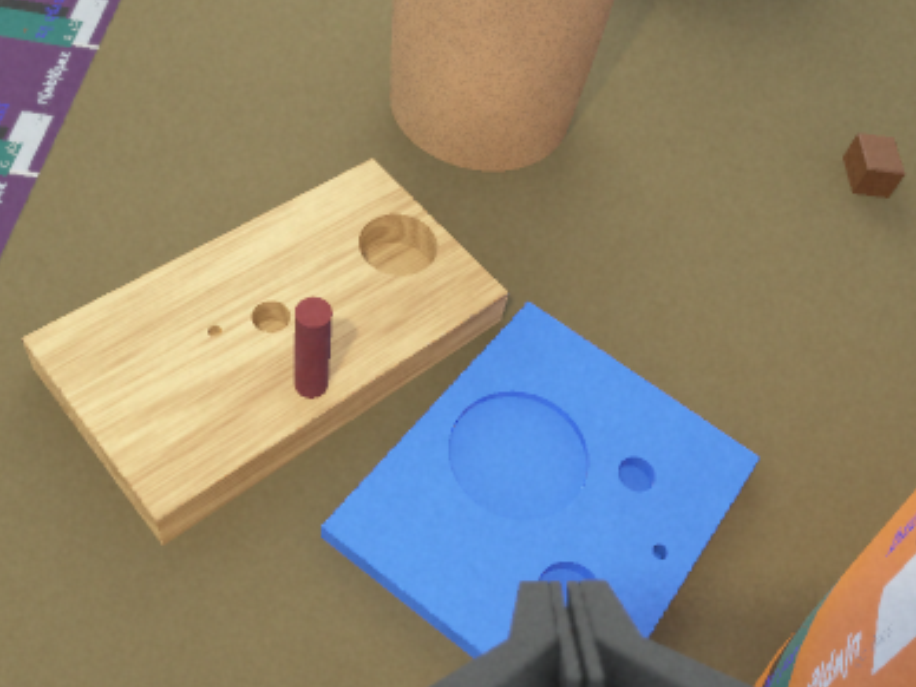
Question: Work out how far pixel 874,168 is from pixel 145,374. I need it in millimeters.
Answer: 351 millimetres.

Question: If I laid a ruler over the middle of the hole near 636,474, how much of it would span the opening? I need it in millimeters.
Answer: 15 millimetres.

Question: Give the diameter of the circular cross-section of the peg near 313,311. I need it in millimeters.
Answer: 12 millimetres.

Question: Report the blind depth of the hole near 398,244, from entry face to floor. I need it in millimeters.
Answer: 19 millimetres.

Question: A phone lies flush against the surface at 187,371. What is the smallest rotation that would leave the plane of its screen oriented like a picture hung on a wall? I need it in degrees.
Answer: 90 degrees.

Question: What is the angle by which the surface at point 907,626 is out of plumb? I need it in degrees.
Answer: 5 degrees.

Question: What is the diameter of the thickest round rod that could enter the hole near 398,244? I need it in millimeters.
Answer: 33 millimetres.

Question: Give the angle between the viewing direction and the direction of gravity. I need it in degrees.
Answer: 34 degrees.

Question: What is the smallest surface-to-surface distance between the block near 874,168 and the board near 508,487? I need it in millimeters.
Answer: 174 millimetres.

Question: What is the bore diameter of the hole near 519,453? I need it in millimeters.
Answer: 54 millimetres.

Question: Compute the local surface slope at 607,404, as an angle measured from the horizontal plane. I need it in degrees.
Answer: 0 degrees.

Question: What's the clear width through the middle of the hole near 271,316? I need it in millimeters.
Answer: 15 millimetres.

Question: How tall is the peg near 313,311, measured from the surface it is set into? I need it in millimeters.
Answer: 47 millimetres.

